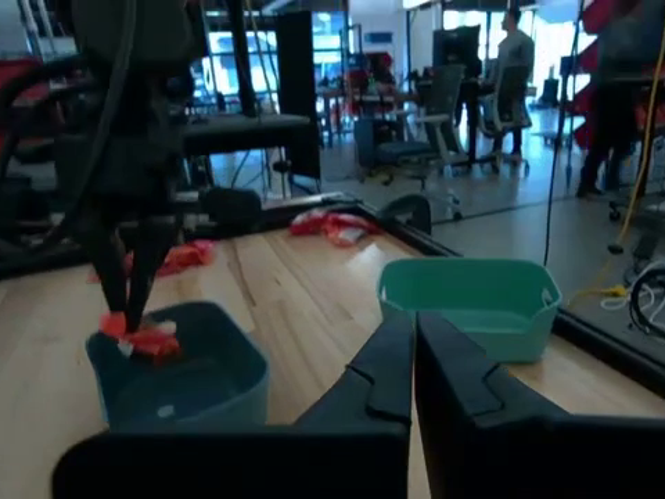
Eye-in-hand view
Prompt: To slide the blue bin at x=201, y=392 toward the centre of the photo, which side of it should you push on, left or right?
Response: left

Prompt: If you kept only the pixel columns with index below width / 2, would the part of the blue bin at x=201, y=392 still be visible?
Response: yes

